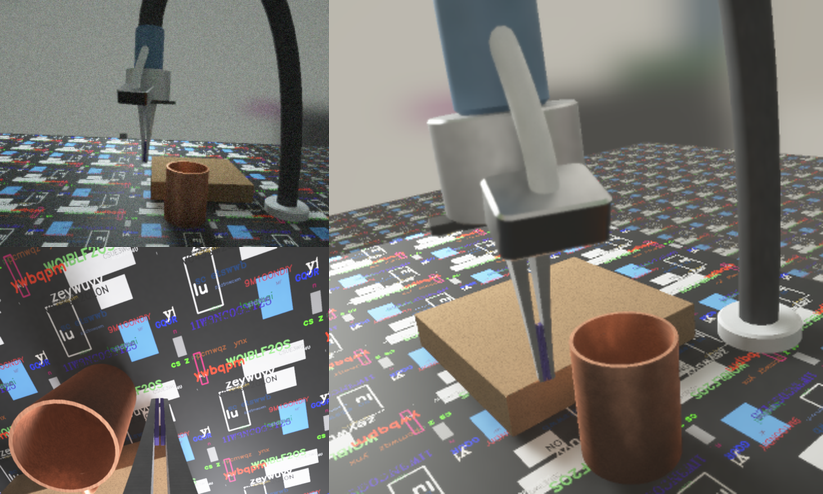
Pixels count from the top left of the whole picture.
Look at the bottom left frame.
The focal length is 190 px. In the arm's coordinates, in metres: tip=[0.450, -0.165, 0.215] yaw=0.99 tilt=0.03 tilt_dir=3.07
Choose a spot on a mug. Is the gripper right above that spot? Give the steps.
Mug: at (74, 433)
Spot straight below the gripper: (160, 359)
Gap right in the picture ≈ -0.098 m
Gap up in the picture ≈ -0.076 m
Picture right, in the arm's axes = (cos(yaw), sin(yaw)) = (cos(0.99), sin(0.99)) = (0.549, 0.836)
Picture up, in the arm's axes = (-sin(yaw), cos(yaw)) = (-0.836, 0.549)
Move = gap right × picture right + gap up × picture up = -0.098 × (0.549, 0.836) + (-0.076) × (-0.836, 0.549) = (0.010, -0.124) m
Goal = tip + move = (0.450, -0.165) + (0.010, -0.124) = (0.460, -0.289) m
Length of the move = √(0.010² + (-0.124)²) = 0.124 m
Lined up (within 0.02 m)? 0.124 ≥ 0.02, so no
